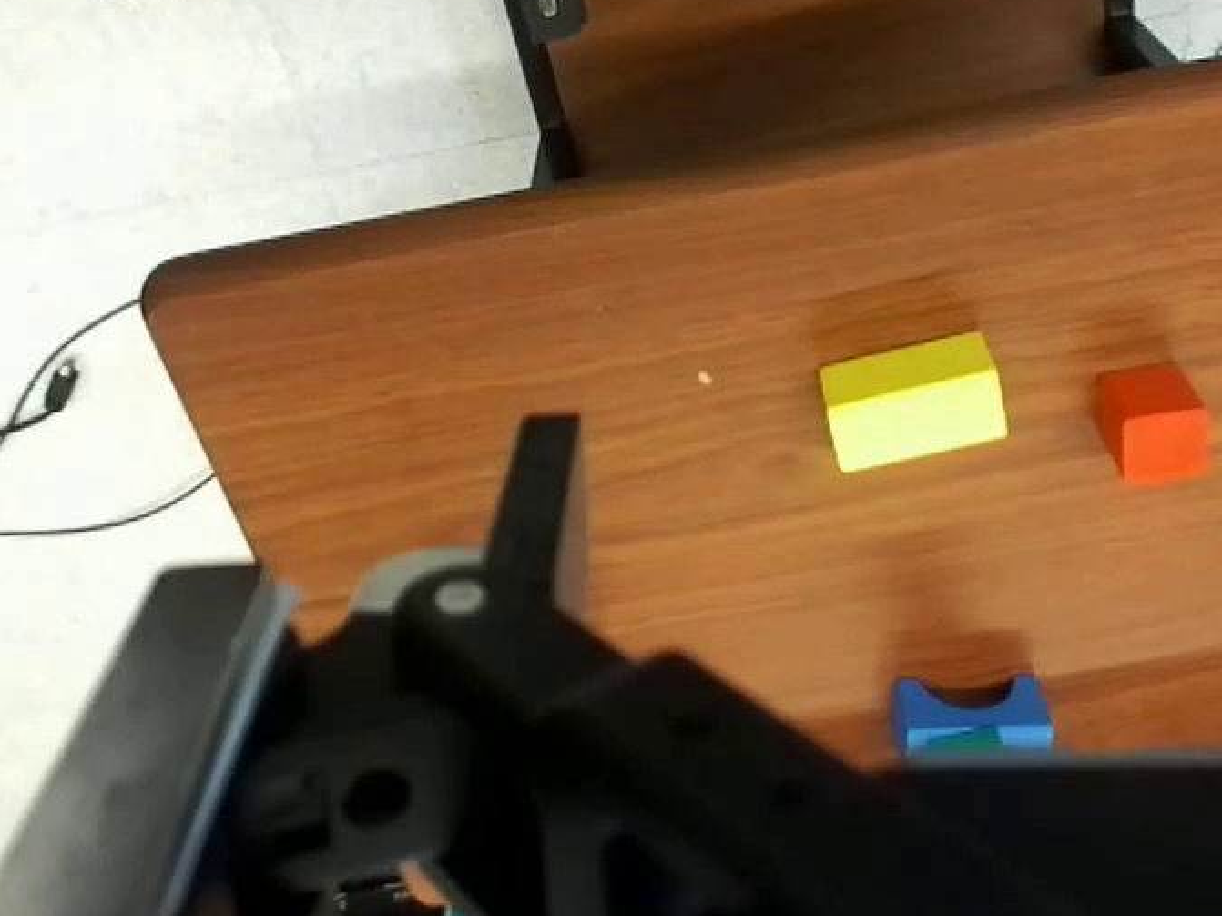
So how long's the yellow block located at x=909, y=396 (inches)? Somewhere around 2.4 in.
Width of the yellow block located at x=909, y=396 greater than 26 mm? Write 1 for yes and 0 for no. 1
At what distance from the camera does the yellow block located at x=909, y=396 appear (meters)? It's about 0.468 m away.
